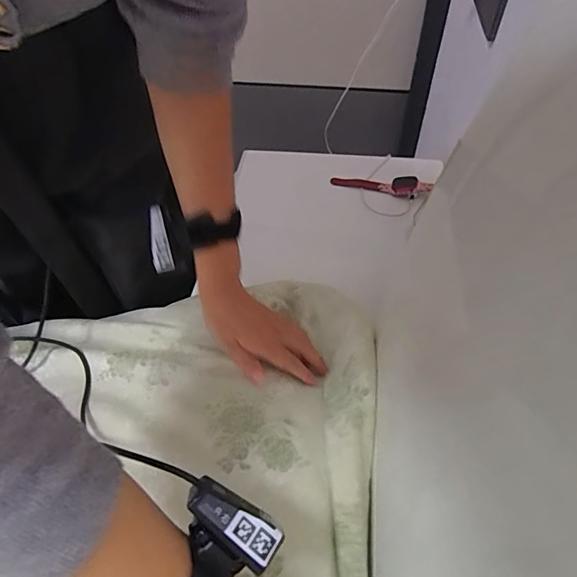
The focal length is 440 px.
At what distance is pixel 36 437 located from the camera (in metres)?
0.228

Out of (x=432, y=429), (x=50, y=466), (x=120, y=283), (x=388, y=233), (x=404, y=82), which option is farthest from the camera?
(x=404, y=82)

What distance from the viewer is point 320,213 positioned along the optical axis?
3.169 ft

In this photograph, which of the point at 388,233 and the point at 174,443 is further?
the point at 388,233

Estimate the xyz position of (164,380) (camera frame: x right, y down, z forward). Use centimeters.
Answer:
(-13.4, 10.0, 46.9)

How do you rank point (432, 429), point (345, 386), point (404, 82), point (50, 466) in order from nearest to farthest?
point (50, 466) → point (432, 429) → point (345, 386) → point (404, 82)

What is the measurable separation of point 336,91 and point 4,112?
0.645 meters

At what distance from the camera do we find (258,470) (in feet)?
1.308

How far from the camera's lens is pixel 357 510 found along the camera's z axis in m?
0.383

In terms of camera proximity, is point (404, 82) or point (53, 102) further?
point (404, 82)

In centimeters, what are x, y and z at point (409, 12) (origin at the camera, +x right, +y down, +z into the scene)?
(26.4, -60.3, 96.2)

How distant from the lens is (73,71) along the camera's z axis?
474 mm

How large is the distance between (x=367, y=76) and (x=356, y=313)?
800 millimetres

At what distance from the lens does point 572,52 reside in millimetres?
220

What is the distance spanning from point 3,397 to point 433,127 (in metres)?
1.090

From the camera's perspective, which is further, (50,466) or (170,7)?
(170,7)

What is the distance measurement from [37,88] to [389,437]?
0.515 meters

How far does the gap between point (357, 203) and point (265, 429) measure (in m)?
0.607

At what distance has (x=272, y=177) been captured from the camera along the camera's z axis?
3.248ft

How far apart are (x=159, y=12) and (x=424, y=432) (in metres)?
0.399

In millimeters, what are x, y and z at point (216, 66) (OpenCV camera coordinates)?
(-65, -201, 398)

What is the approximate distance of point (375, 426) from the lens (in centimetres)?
43.6

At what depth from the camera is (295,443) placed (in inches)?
16.62
